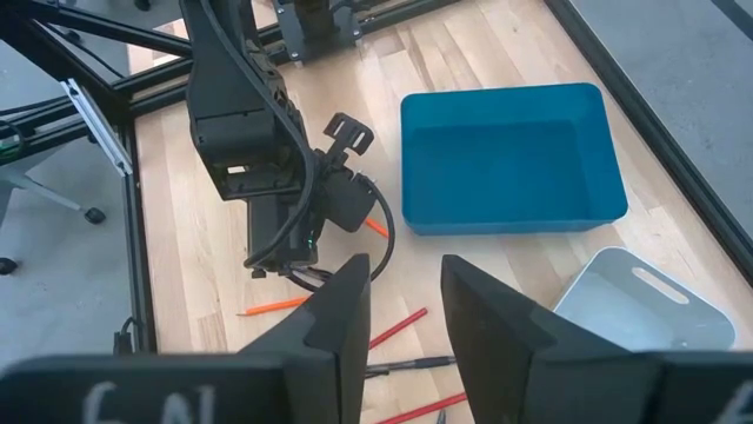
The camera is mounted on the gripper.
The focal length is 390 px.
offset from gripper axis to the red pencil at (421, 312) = Right: 5 centimeters, then down: 23 centimeters
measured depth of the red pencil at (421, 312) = 48 centimeters
